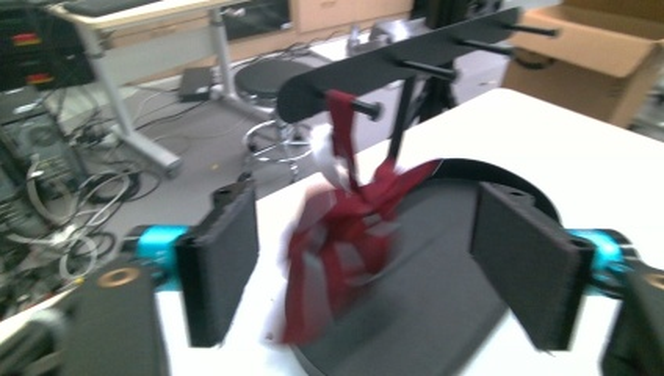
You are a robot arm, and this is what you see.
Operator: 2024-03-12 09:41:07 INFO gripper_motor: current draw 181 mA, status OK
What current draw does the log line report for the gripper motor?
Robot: The log line reports a current draw of 181 mA.
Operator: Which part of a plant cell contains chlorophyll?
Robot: The chloroplast
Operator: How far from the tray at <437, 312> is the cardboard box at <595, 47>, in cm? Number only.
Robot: 154.4
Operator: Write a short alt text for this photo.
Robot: A red and white cloth hangs from a black rack with pegs, seen between the jaws of a gripper.
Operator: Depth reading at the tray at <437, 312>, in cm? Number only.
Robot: 28.0
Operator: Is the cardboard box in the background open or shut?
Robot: Open
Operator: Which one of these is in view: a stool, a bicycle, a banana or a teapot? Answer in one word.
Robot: Stool
